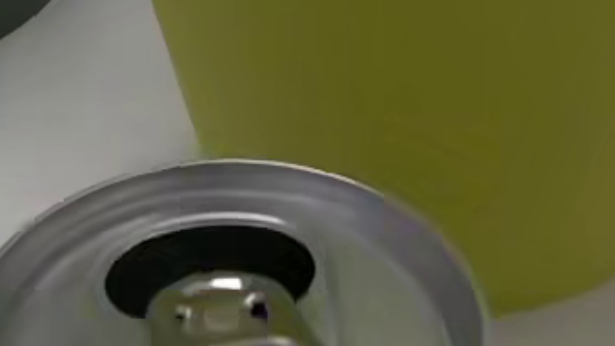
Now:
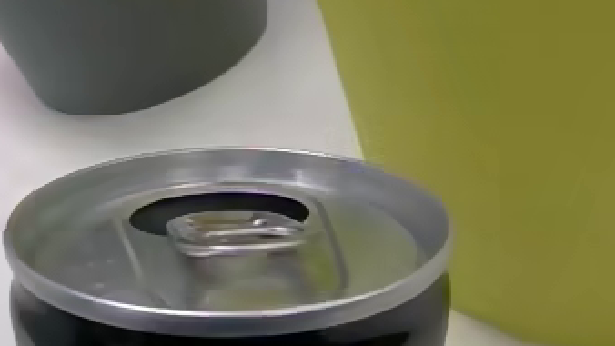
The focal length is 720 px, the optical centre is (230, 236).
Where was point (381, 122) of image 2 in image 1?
[207, 32]
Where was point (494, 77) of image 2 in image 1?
out of view
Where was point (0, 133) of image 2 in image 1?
out of view
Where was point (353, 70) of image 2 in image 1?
out of view
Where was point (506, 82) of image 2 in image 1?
out of view
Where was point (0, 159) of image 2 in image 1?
out of view
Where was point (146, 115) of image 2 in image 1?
out of view
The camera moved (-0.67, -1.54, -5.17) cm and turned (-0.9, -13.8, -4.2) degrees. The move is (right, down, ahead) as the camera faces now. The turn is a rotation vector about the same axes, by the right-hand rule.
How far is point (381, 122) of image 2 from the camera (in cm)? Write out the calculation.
In image 1: (207, 32)
Lens distortion: small
Corrected for the turn = (207, 32) rotated by (0.9, 13.8, 4.2) degrees = (399, 20)
Disparity in y = 20 − 122 = -102 px
Pixels from centre = 20 − 236 = -216 px
Depth = (focal length × move down − pixels from centre × move ahead) ÷ disparity = (720 × (-1.54) − (-216) × (-5.17)) ÷ (-102) = (-1108.8 − 1116.72) ÷ (-102) = -2225.52 ÷ (-102) = 21.8 cm
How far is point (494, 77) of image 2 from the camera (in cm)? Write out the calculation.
In image 1: out of view, so can't triangulate
Estimated depth ≈ 16.6 cm
